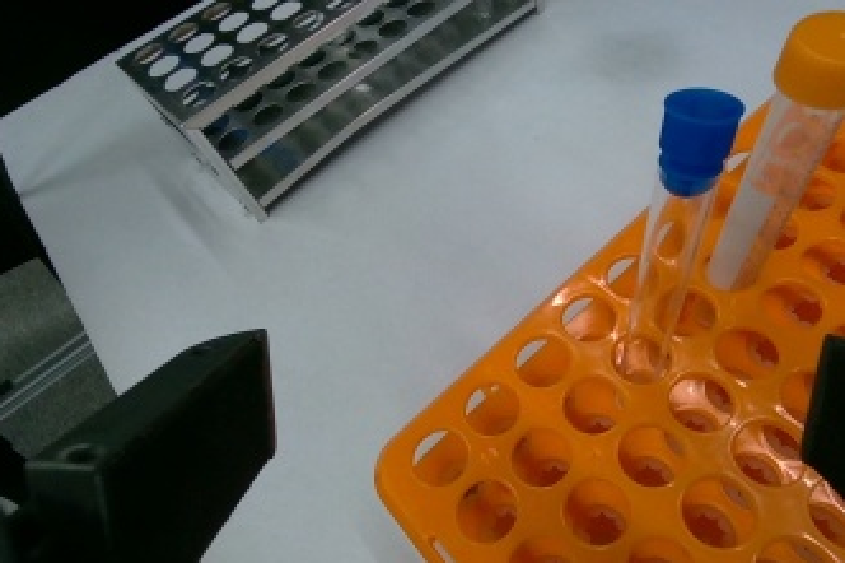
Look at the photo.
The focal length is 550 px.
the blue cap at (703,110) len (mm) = 22
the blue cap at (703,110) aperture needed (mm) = 15
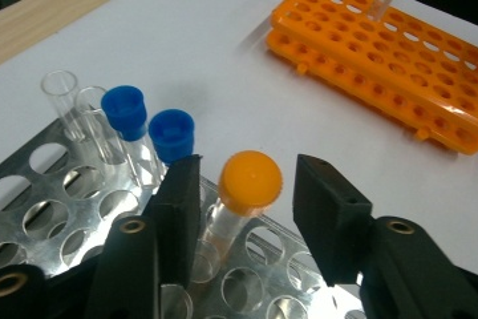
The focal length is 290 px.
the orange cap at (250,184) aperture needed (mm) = 19
